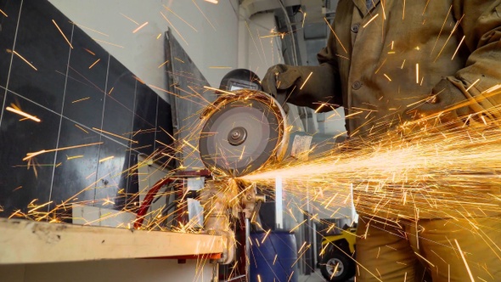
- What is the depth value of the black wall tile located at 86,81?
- 59.6 in from the camera.
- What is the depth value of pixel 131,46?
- 70.6 in from the camera.
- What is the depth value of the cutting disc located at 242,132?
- 54.2 in from the camera.
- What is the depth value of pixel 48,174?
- 53.2 in from the camera.
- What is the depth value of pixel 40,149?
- 52.1 in from the camera.
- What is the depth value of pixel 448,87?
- 45.7 in from the camera.
